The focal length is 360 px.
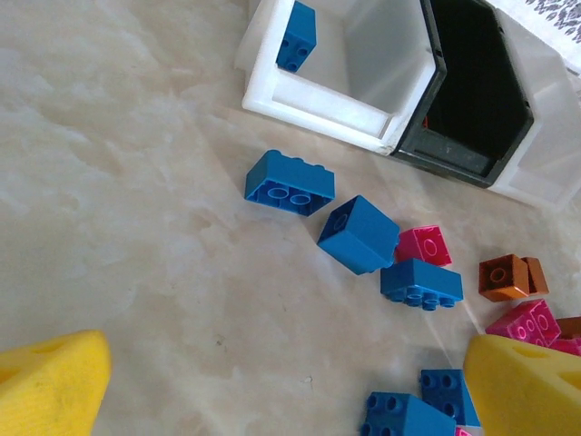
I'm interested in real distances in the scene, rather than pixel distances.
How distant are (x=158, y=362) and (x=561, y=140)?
44.2 centimetres

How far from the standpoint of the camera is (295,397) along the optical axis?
198 mm

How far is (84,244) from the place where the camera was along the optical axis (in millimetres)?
174

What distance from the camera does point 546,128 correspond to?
395 millimetres

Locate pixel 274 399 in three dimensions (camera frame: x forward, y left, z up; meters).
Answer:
(0.192, 0.005, -0.096)

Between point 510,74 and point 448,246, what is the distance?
0.17m

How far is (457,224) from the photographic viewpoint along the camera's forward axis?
1.080 ft

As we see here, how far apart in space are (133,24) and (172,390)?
225 mm

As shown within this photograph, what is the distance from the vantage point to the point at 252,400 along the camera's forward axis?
0.612 ft

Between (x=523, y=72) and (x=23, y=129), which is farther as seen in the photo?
(x=523, y=72)

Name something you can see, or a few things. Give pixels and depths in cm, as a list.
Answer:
- loose orange brick [504, 277]: 29.8 cm
- pink brick [422, 246]: 26.3 cm

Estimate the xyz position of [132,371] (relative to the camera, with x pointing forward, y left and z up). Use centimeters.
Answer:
(16.5, 7.1, -7.0)

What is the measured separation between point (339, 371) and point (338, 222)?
9.4 centimetres

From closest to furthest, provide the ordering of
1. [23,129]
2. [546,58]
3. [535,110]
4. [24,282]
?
[24,282] → [23,129] → [535,110] → [546,58]

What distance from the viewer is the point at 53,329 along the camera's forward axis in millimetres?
156

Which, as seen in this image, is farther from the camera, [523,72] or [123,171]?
[523,72]

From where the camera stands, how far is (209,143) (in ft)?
0.75

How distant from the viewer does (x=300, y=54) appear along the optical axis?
27.0 centimetres
